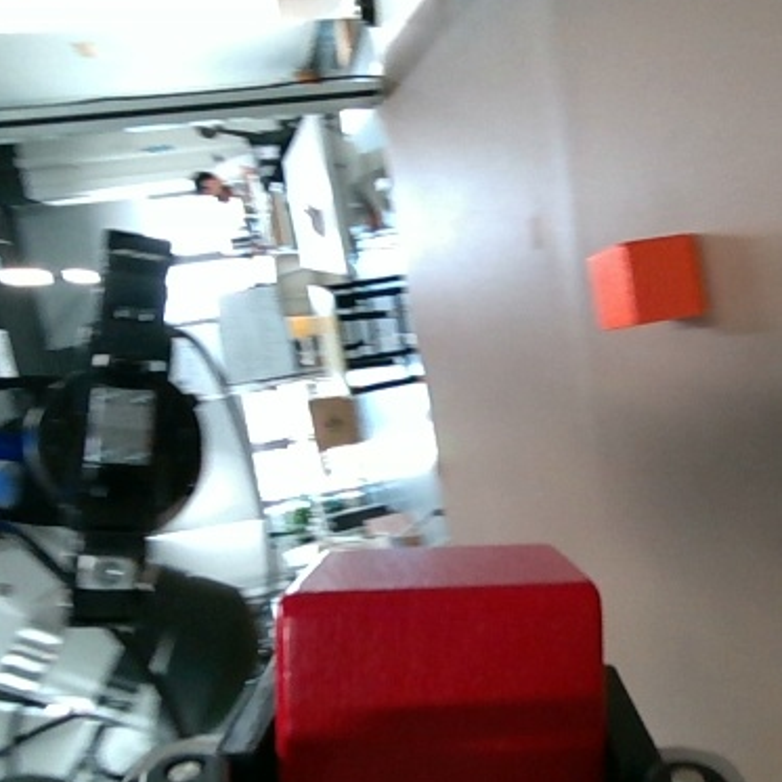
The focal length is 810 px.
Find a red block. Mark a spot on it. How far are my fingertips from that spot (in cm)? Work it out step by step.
Where the fingertips would meet: at (452, 703), depth ≈ 16.4 cm
Red block: at (443, 667), depth ≈ 12.5 cm
Forward = object depth - fingertip depth = 12.5 - 16.4 = -3.9 cm
Right of the fingertips ≈ 0.1 cm
Down from the fingertips ≈ -2.0 cm
Total distance = sqrt(forward^2 + right^2 + down^2) = sqrt((-3.9)^2 + 0.1^2 + (-2.0)^2) = 4.4 cm
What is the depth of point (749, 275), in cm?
42.7
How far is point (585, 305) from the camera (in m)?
0.642
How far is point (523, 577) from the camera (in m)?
0.134
